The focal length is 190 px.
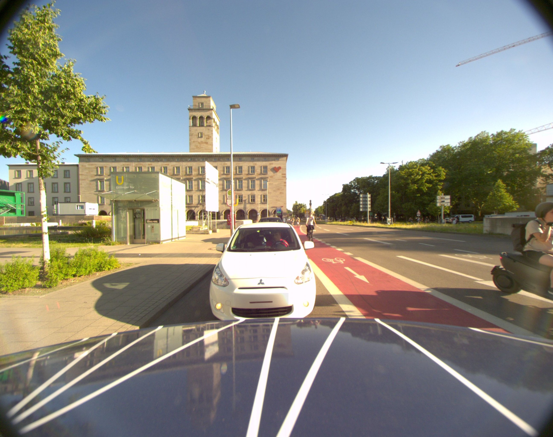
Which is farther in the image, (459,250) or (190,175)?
(190,175)

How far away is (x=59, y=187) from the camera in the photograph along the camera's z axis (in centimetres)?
5822

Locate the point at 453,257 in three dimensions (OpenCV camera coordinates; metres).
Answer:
(6.69, 1.39, 7.39)

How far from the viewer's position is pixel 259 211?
55.8m

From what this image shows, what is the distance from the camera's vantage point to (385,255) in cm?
813

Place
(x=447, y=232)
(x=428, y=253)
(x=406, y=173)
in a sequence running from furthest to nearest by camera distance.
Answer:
(x=406, y=173)
(x=447, y=232)
(x=428, y=253)

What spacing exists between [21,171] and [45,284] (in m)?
91.6

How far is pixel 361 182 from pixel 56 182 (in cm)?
10100

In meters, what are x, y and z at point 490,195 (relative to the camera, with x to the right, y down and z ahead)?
(30.17, -3.51, 27.49)

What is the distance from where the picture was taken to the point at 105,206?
5521 cm

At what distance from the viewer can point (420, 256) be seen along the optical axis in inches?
310

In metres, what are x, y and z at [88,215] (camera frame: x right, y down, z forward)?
(-41.67, -1.07, 42.84)

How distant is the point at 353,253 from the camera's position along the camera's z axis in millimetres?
8894

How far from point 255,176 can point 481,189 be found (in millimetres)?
59446

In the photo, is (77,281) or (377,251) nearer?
(77,281)

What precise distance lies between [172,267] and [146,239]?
6282 millimetres

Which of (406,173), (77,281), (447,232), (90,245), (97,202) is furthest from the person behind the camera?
(406,173)

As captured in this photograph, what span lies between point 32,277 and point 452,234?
21104mm

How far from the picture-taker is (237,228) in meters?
28.1

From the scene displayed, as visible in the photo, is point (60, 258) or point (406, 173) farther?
point (406, 173)

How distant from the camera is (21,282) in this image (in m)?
4.04

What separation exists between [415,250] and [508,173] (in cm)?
6884

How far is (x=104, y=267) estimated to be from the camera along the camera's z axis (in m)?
5.55
